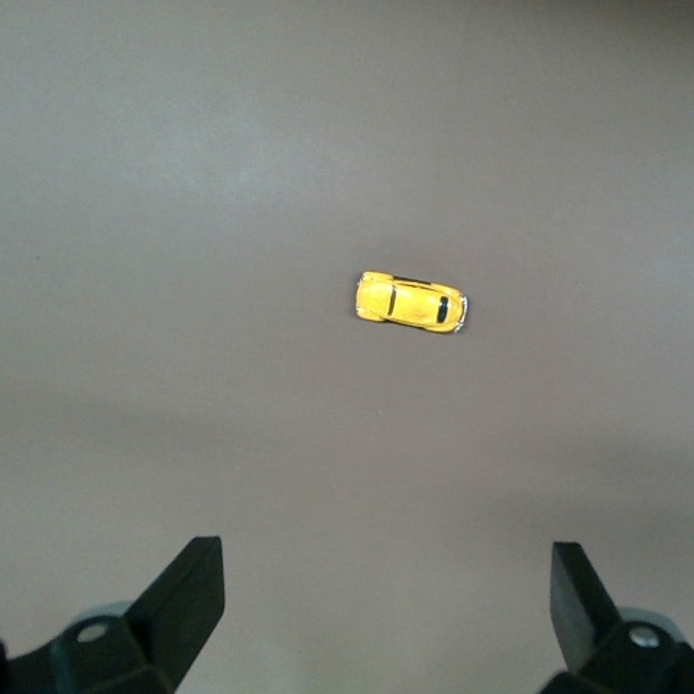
To grasp the yellow beetle car, the gripper must open about 4.6 centimetres.
From the lens, the yellow beetle car is about 53.5 centimetres away.
The overall length of the yellow beetle car works out to 10.7 centimetres.
